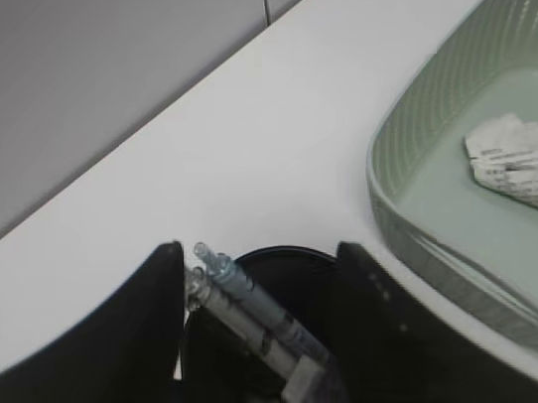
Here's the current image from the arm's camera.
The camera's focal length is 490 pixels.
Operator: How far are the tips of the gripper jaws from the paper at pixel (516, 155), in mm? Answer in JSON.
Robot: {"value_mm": 240}
